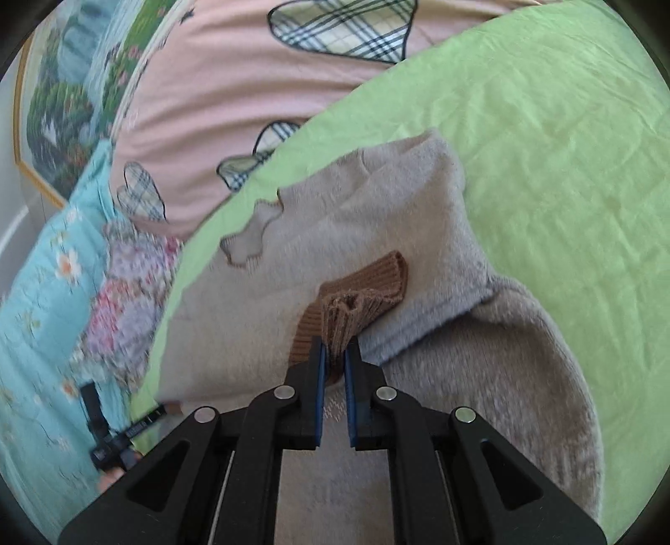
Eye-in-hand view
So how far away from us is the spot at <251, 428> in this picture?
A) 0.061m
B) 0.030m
A

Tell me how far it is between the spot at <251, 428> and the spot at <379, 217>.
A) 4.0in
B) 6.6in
B

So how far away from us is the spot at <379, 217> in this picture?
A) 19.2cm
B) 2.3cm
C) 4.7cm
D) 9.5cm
A

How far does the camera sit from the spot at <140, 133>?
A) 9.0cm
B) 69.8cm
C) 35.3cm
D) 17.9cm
C

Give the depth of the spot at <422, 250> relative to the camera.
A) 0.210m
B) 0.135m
B

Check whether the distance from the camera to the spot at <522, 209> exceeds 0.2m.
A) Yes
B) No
B

